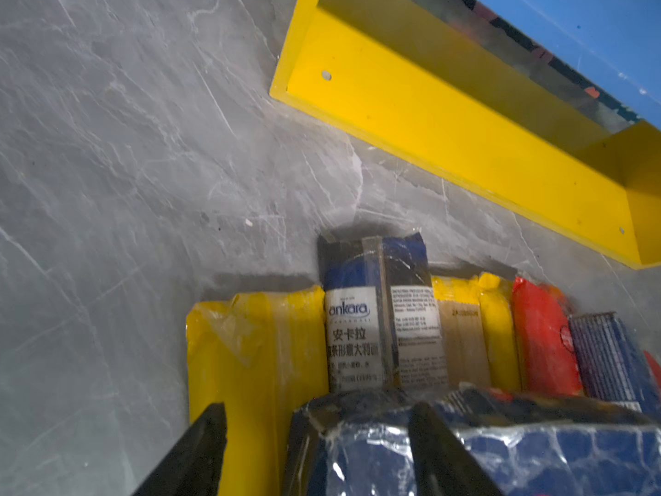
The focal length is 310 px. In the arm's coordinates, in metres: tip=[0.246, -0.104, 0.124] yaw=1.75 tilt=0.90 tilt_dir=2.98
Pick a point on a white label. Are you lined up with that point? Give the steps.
White label: at (352, 304)
Where the gripper would land, going straight down: (258, 400)
Offset right in the image ≈ 0.060 m
Offset up in the image ≈ 0.052 m
Image right, in the arm's axes = (cos(yaw), sin(yaw)) = (cos(1.75), sin(1.75)) = (-0.178, 0.984)
Image up, in the arm's axes = (-sin(yaw), cos(yaw)) = (-0.984, -0.178)
Move = offset right × image right + offset up × image up = 0.060 × (-0.178, 0.984) + 0.052 × (-0.984, -0.178) = (-0.062, 0.050) m
Goal = tip + move = (0.246, -0.104) + (-0.062, 0.050) = (0.184, -0.054) m
Distance to move = √((-0.062)² + 0.050²) = 0.080 m
Lined up (within 0.02 m)? 0.080 ≥ 0.02, so no
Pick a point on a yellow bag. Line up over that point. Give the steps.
Yellow bag: at (257, 338)
Where the gripper would land, going straight down: (258, 400)
Offset right in the image ≈ -0.003 m
Offset up in the image ≈ 0.031 m
Image right, in the arm's axes = (cos(yaw), sin(yaw)) = (cos(1.75), sin(1.75)) = (-0.178, 0.984)
Image up, in the arm's axes = (-sin(yaw), cos(yaw)) = (-0.984, -0.178)
Move = offset right × image right + offset up × image up = -0.003 × (-0.178, 0.984) + 0.031 × (-0.984, -0.178) = (-0.030, -0.008) m
Goal = tip + move = (0.246, -0.104) + (-0.030, -0.008) = (0.216, -0.112) m
Distance to move = √((-0.030)² + (-0.008)²) = 0.031 m
Already lined up (within 0.02 m)? 0.031 ≥ 0.02, so no
